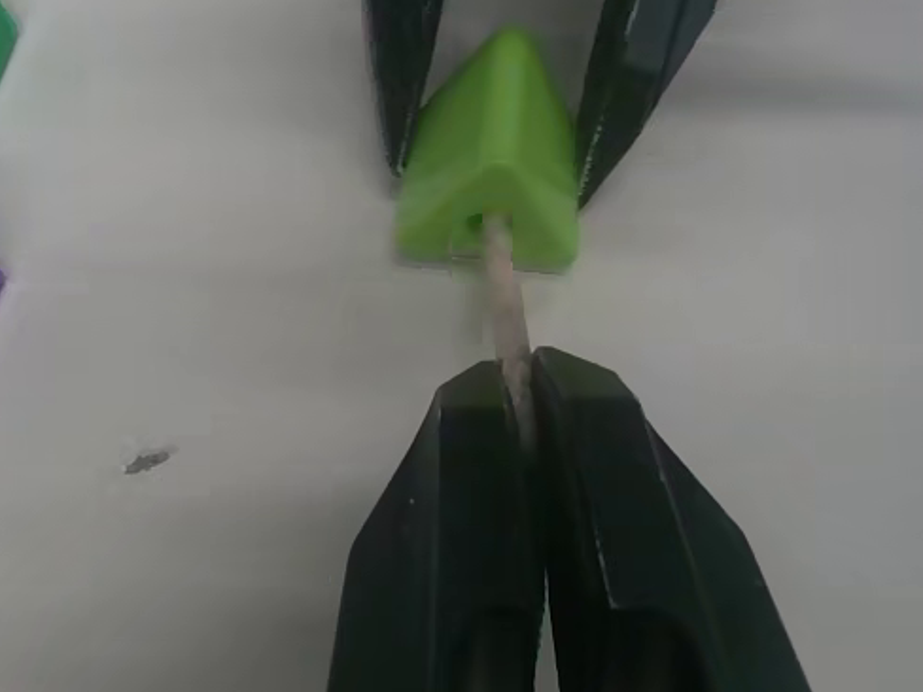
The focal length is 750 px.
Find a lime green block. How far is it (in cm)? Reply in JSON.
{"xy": [492, 159], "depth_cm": 11.4}
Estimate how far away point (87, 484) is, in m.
0.122
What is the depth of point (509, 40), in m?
0.128
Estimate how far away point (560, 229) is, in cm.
12.4
